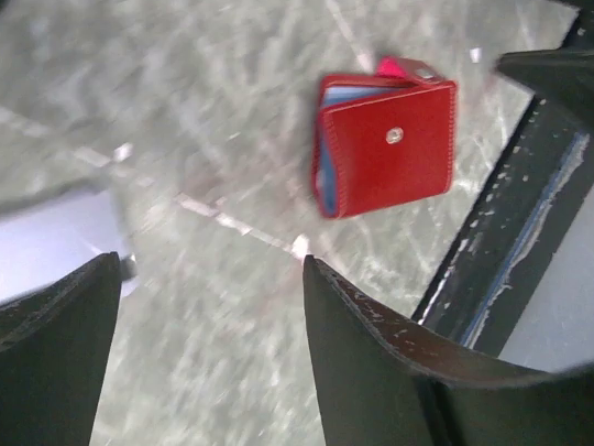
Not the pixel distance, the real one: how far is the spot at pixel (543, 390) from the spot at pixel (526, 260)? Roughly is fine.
42 cm
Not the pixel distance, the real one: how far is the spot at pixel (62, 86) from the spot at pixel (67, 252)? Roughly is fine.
8 cm
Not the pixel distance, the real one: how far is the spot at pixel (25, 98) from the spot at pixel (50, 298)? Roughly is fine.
14 cm
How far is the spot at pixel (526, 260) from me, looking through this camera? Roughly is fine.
43 cm
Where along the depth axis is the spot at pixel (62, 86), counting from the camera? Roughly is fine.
20 cm
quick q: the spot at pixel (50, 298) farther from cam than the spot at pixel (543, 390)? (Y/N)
Y
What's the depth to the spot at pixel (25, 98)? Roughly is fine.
19 cm
